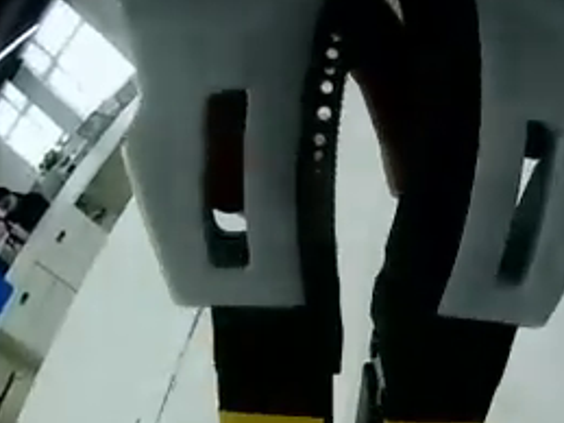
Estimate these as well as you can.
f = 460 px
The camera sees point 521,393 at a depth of 0.249 m.
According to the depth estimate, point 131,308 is 0.763 m from the camera.
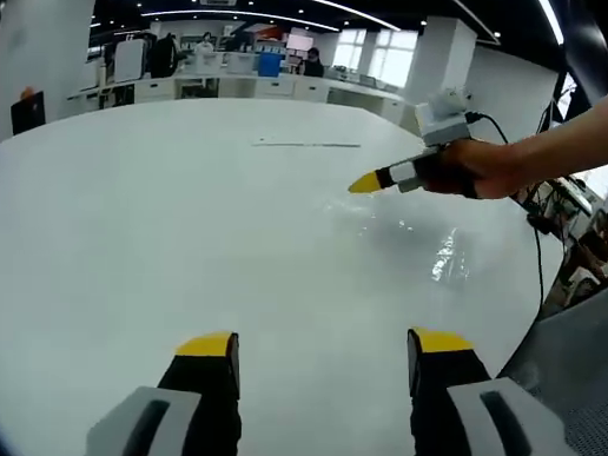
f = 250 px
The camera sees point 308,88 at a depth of 2.187 m.
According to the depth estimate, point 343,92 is 2.803 m from the camera.
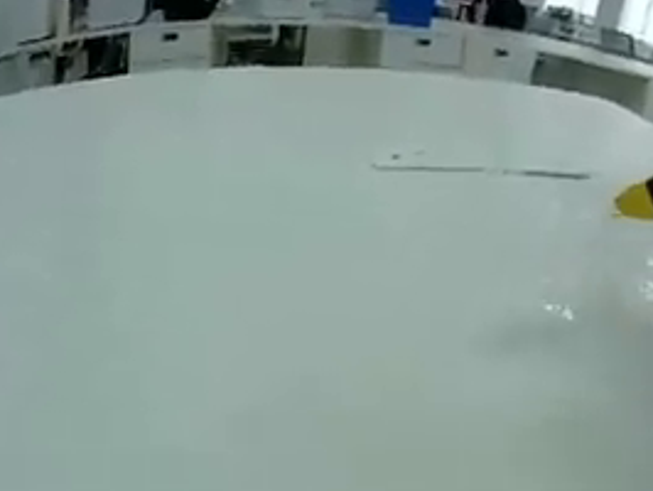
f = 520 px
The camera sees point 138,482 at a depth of 0.223 m.
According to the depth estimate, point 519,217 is 0.477 m from the camera.
